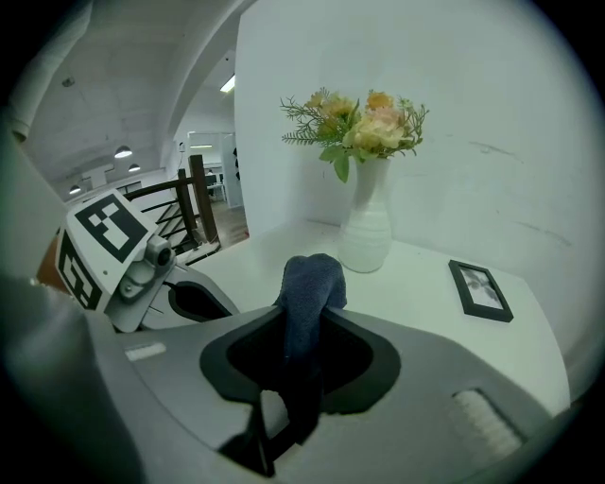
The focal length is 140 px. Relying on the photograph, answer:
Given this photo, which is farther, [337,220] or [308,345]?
[337,220]

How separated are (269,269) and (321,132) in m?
0.26

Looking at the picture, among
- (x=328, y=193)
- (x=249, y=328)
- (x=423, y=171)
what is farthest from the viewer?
(x=328, y=193)

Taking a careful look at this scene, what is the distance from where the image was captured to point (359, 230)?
222 millimetres

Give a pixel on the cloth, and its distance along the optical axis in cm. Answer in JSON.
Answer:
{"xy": [308, 284], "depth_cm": 10.2}

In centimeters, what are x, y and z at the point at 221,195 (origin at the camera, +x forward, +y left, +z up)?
(482.1, 302.5, 159.3)

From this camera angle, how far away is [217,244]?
1859mm

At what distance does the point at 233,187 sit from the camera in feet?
14.04

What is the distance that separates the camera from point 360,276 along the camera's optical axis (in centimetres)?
25.0

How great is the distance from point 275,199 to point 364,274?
0.50 m

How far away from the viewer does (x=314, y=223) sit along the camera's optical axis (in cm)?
50.7

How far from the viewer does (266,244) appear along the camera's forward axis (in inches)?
14.89

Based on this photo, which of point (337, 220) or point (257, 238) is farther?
point (337, 220)

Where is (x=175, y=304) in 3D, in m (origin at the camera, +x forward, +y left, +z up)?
(0.100, 0.118, -0.063)

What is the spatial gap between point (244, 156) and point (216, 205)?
487.9 cm

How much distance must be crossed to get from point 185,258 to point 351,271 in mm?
2030

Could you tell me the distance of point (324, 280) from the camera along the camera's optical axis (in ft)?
0.35

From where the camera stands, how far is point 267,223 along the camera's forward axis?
0.72m
